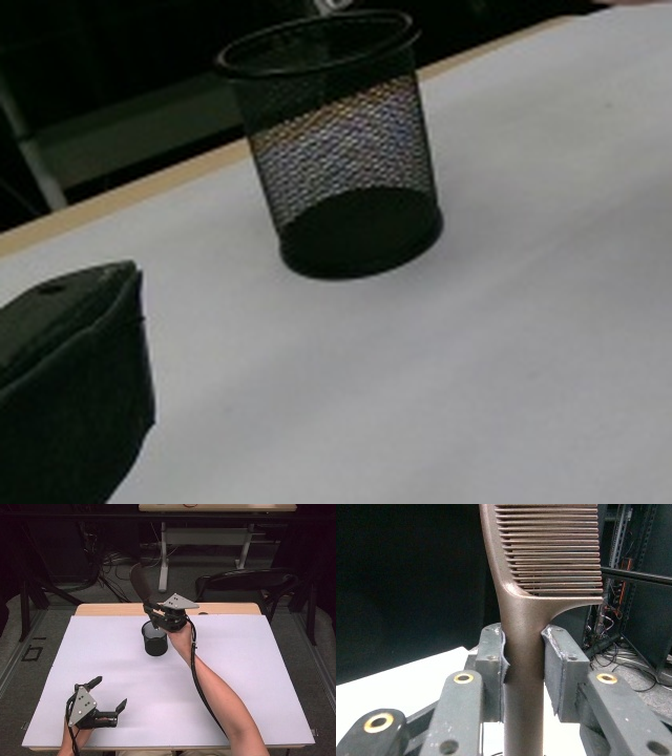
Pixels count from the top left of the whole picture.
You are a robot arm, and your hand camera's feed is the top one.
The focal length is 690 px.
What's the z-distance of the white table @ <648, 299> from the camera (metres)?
approximately 0.252 m
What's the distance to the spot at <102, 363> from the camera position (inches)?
approximately 3.2 in
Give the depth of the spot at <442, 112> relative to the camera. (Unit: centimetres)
approximately 48.1 cm
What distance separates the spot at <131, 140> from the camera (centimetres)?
approximately 173.6 cm
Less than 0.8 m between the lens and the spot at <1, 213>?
nope
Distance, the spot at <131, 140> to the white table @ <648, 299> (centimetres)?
approximately 162.6 cm
